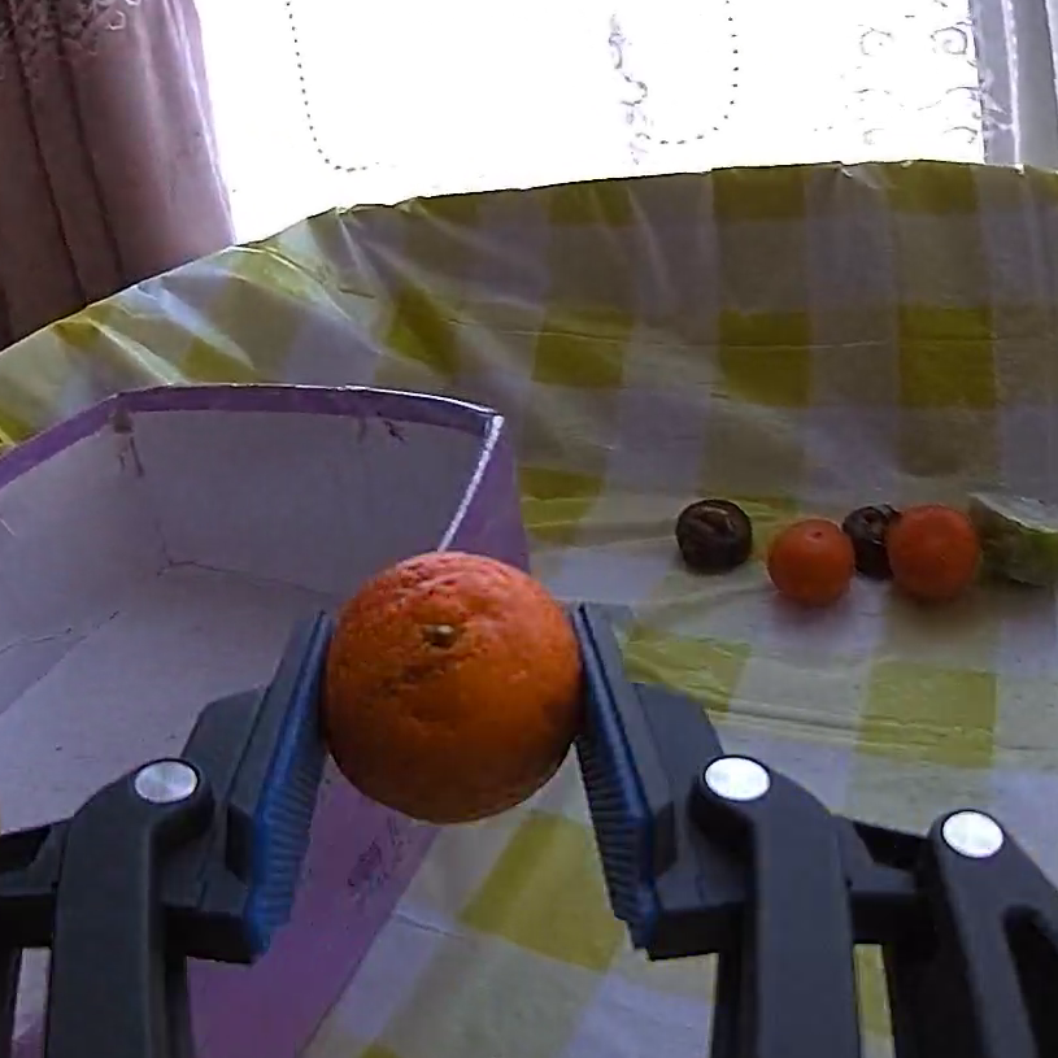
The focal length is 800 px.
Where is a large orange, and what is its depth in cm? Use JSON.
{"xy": [453, 686], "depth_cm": 9.5}
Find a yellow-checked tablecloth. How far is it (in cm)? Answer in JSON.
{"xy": [979, 750], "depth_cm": 24.5}
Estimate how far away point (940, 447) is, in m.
0.381
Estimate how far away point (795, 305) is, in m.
0.442
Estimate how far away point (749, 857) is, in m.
0.064
